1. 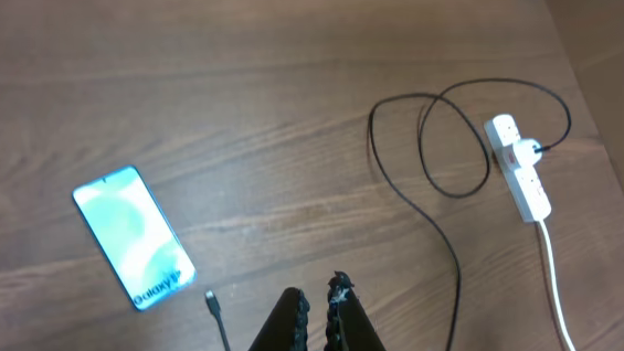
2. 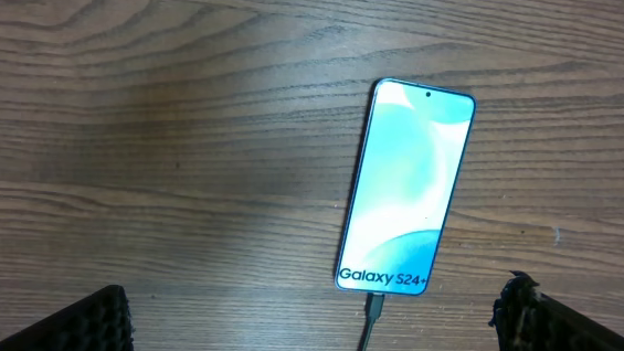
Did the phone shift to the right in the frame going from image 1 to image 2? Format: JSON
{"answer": "yes"}
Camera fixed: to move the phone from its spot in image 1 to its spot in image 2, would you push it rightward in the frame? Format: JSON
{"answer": "yes"}
